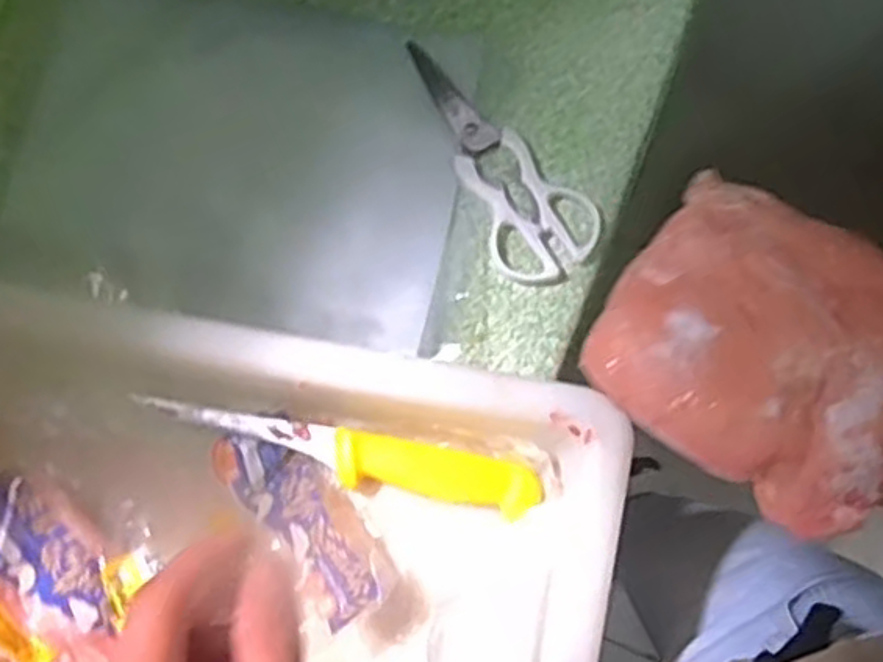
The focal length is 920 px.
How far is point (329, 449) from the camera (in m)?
0.57
